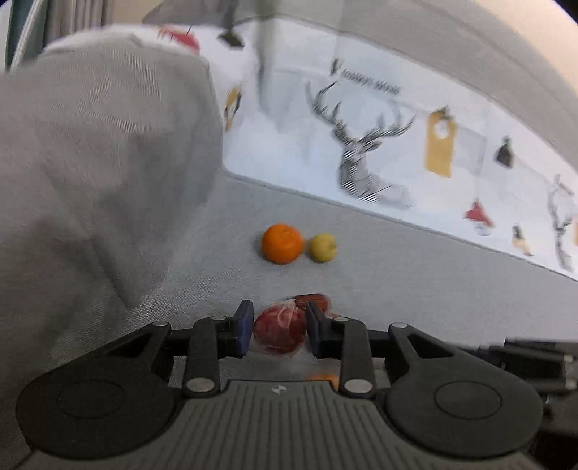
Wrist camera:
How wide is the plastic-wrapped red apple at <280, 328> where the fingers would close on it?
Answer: 2.8 cm
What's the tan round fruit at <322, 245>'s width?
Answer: 2.6 cm
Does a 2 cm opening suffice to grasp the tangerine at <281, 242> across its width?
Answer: No
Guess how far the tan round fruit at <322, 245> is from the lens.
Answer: 24.9 cm
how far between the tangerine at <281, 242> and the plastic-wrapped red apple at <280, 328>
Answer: 11.2 cm
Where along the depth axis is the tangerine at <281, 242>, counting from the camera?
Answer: 23.5 cm
